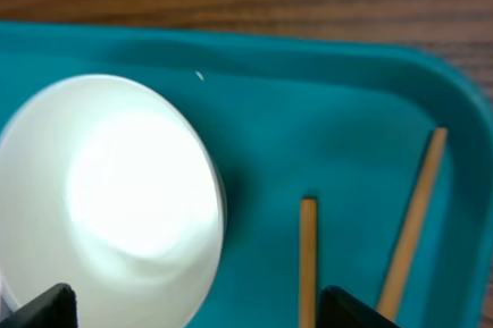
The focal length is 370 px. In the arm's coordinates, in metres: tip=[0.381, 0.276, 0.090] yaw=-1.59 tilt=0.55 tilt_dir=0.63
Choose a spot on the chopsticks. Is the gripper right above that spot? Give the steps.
Chopsticks: pixel (307, 285)
Going straight down, the gripper lands at: (261, 241)
Offset right in the image ≈ 0.022 m
Offset up in the image ≈ -0.018 m
Image right, in the arm's axes = (cos(yaw), sin(yaw)) = (cos(-1.59), sin(-1.59)) = (-0.019, -1.000)
Image up, in the arm's axes = (-sin(yaw), cos(yaw)) = (1.000, -0.019)
Move = offset right × image right + offset up × image up = 0.022 × (-0.019, -1.000) + (-0.018) × (1.000, -0.019) = (-0.018, -0.022) m
Goal = tip + move = (0.381, 0.276) + (-0.018, -0.022) = (0.363, 0.254) m
Length of the move = √((-0.018)² + (-0.022)²) = 0.028 m
Lined up (within 0.02 m)? 0.028 ≥ 0.02, so no
